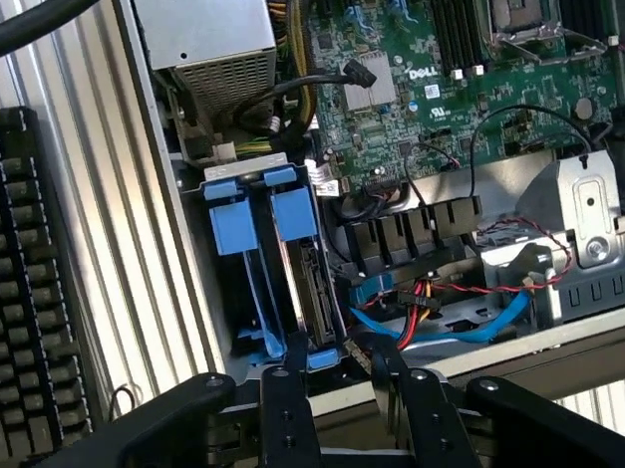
The estimated depth of the disk located at <318, 289> from the camera is 225 millimetres.
Comparing the spot at <50, 247> and the spot at <218, 179>, the smaller distance from the camera belongs to the spot at <218, 179>.
The spot at <298, 219> appears at a camera distance of 216 millimetres.
The 3D distance between the disk located at <318, 289> and the spot at <50, 247> comes to 247 millimetres.
Measured from the camera, the closer of the spot at <447, 84> and the spot at <176, 50> is the spot at <176, 50>.
The straight-line distance between the spot at <298, 219> and the spot at <540, 270> is 150 millimetres.
From where the picture was taken, the spot at <540, 270> is about 235 millimetres away.
The camera depth at the spot at <409, 110> is 360 millimetres.
